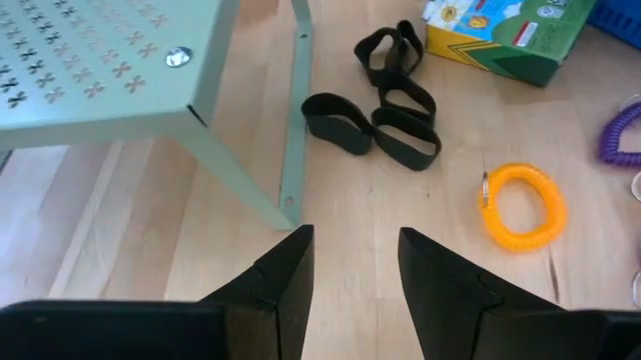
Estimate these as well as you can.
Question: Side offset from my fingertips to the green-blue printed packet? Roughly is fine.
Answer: 13 centimetres to the right

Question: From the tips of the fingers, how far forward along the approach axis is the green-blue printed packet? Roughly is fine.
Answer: Approx. 18 centimetres

